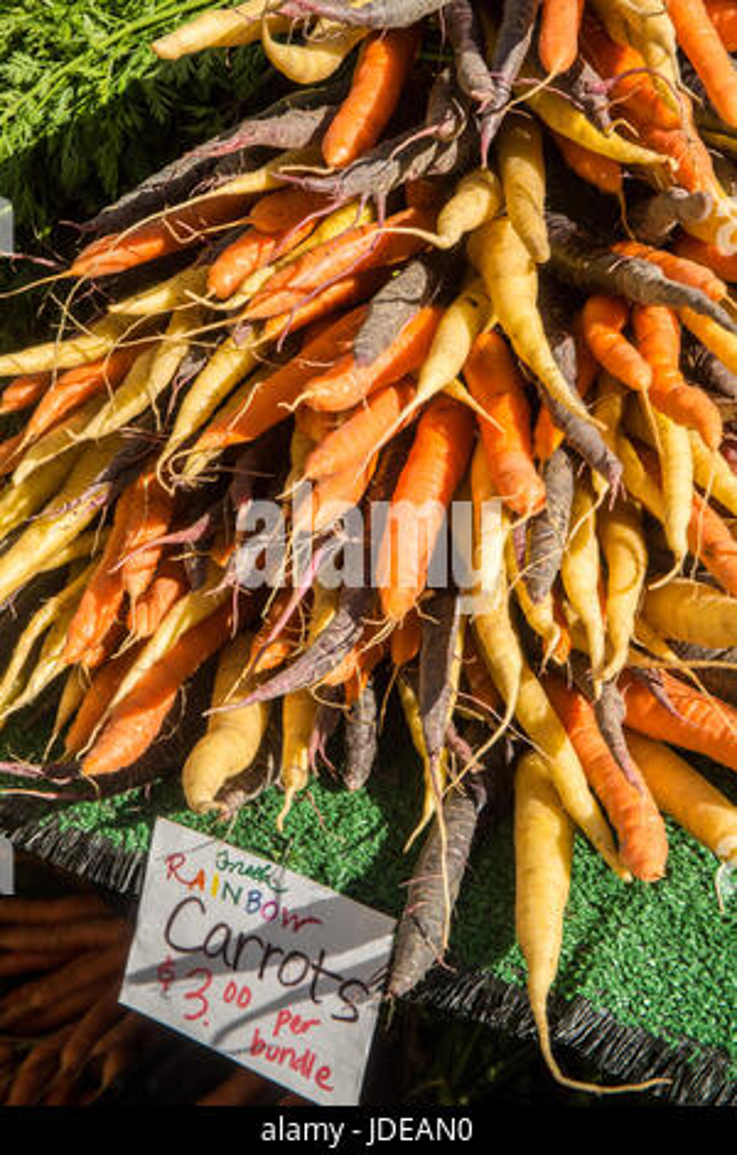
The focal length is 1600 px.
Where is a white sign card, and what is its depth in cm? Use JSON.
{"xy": [259, 964], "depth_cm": 91.8}
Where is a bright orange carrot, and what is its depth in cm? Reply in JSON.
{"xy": [421, 502], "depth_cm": 85.0}
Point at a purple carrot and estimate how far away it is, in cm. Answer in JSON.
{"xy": [224, 156], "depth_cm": 91.0}
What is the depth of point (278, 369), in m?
0.888
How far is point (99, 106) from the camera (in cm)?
105.6
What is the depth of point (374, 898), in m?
0.907
